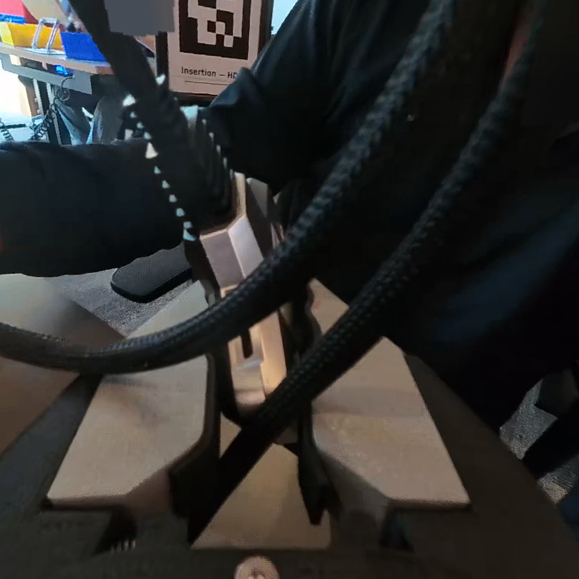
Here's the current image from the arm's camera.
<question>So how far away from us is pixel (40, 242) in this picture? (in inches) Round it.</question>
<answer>10in.</answer>
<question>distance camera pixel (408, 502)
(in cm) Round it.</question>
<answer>6cm.</answer>
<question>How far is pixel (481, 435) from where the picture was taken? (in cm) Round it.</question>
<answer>8cm.</answer>
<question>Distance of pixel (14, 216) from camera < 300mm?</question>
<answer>Yes.</answer>
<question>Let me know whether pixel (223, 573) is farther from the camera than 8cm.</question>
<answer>No.</answer>
